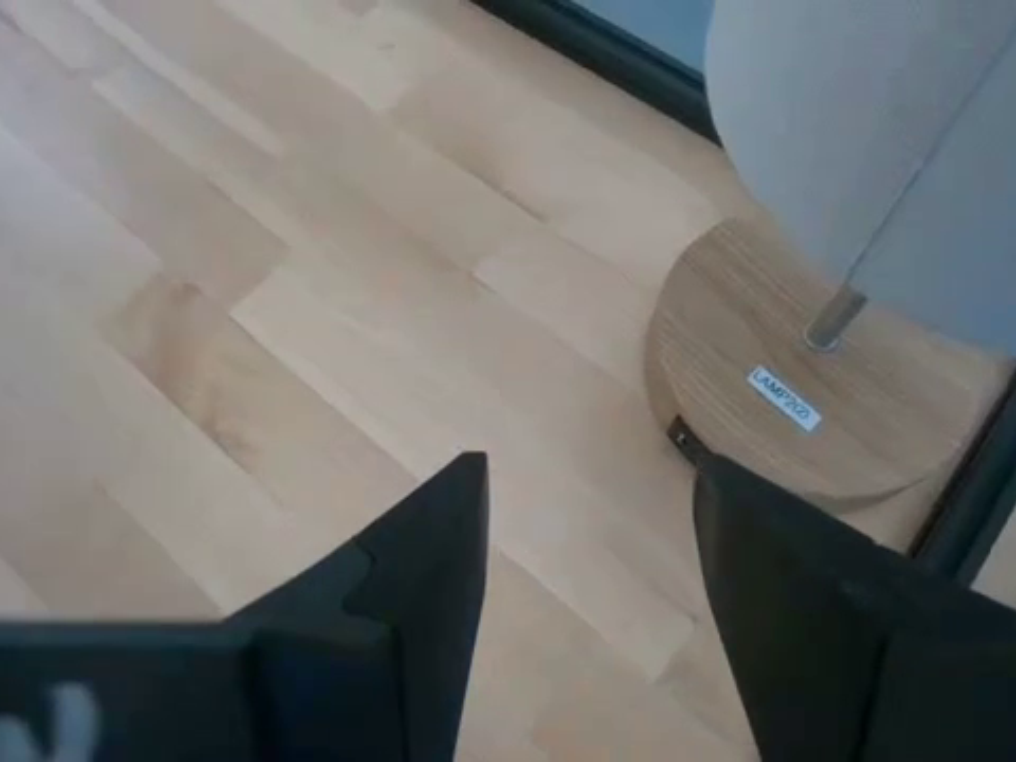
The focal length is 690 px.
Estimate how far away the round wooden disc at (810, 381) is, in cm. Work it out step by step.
True span ≈ 13.1 cm
Opposite edges: (661, 297), (944, 458)
Span in the image = √((944 - 661)² + (458 - 297)²) = 326 px
Distance from the camera = focal length · true span / span in the image = 690 · 13.1 / 326 = 27.7 cm
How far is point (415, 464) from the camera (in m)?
0.309
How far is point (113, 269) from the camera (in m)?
0.348
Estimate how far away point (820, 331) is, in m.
0.279
